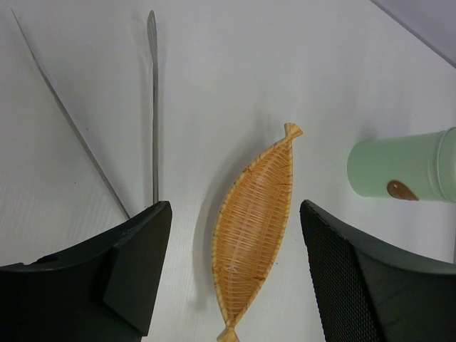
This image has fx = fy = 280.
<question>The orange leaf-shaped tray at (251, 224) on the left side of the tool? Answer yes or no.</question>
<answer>No.</answer>
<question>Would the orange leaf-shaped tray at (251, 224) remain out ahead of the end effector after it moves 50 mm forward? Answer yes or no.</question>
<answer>Yes.</answer>
